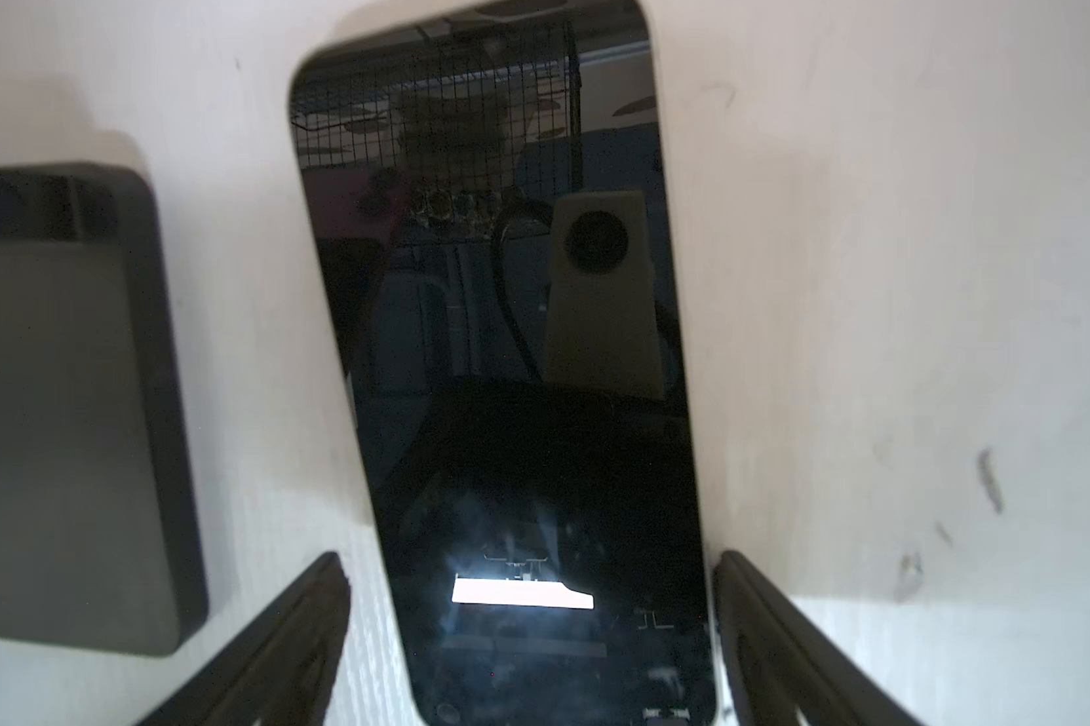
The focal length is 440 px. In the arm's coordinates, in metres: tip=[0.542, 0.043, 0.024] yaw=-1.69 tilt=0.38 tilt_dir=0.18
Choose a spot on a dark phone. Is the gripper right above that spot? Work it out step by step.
Dark phone: at (500, 352)
Spot straight below the gripper: (528, 566)
Offset right in the picture ≈ -0.005 m
Offset up in the picture ≈ 0.045 m
Picture right, in the arm's axes = (cos(yaw), sin(yaw)) = (cos(-1.69), sin(-1.69)) = (-0.119, -0.993)
Picture up, in the arm's axes = (-sin(yaw), cos(yaw)) = (0.993, -0.119)
Move = offset right × picture right + offset up × picture up = -0.005 × (-0.119, -0.993) + 0.045 × (0.993, -0.119) = (0.045, 0.000) m
Target = tip + move = (0.542, 0.043) + (0.045, 0.000) = (0.587, 0.043) m
Distance to move = √(0.045² + 0.000²) = 0.045 m
Lined up (within 0.02 m)? 0.045 ≥ 0.02, so no
